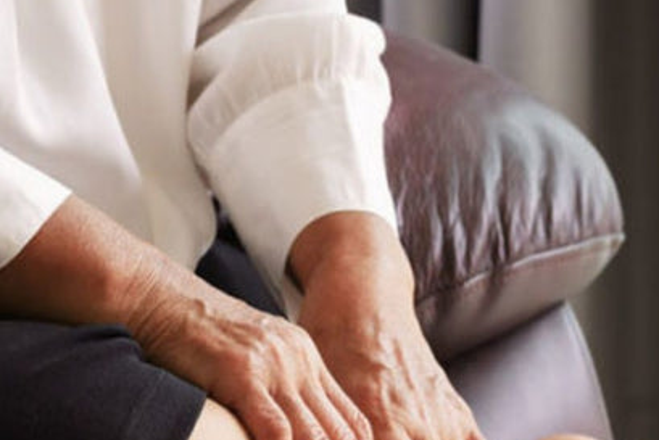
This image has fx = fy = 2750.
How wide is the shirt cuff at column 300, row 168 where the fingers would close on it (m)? 0.10
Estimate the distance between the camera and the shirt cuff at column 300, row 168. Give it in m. 1.33
